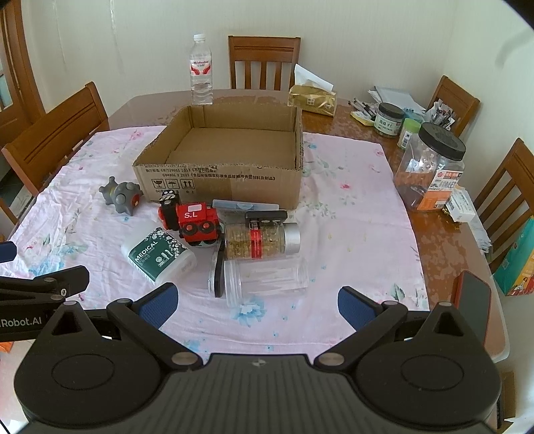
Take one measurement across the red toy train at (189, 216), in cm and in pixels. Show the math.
Actual size ≈ 4.9 cm
Endpoints: (181, 237), (195, 202)
Size in the image = sqrt((195 - 181)^2 + (237 - 202)^2) = 38 px
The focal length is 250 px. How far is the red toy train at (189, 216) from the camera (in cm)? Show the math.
Distance = focal length * actual size / size in the image = 250 * 4.9 / 38 = 32.2 cm
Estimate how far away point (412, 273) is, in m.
0.303
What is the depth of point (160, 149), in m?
0.402
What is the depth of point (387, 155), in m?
0.499
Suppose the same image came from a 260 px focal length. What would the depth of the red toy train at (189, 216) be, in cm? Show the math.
Distance = focal length * actual size / size in the image = 260 * 4.9 / 38 = 33.5 cm
